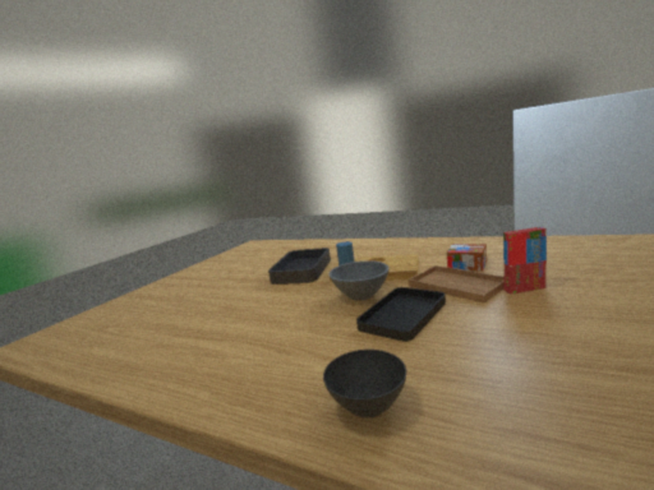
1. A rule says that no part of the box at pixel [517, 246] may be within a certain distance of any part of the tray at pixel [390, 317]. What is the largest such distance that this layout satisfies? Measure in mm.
97 mm.
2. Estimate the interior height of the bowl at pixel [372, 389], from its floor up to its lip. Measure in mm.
29 mm.
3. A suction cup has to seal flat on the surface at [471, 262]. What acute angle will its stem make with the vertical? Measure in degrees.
90 degrees.
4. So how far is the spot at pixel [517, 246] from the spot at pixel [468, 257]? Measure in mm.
133 mm.
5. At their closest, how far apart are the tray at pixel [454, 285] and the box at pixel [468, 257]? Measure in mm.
17 mm.
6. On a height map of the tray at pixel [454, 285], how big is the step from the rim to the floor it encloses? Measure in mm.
10 mm.
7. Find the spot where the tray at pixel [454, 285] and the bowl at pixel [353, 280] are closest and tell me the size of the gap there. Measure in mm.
44 mm.
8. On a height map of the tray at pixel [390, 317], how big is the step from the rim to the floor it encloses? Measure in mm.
13 mm.
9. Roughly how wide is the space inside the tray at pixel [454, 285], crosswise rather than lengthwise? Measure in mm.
79 mm.
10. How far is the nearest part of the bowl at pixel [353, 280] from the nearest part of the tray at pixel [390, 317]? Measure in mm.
18 mm.
